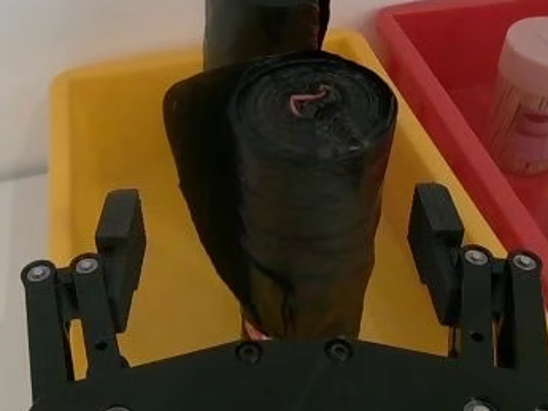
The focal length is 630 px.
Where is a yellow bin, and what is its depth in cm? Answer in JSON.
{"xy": [110, 145], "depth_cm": 38.2}
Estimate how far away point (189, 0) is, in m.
0.364
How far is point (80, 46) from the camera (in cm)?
36.6
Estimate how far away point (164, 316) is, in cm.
31.0
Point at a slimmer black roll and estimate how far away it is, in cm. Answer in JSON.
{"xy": [297, 127], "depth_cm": 16.4}
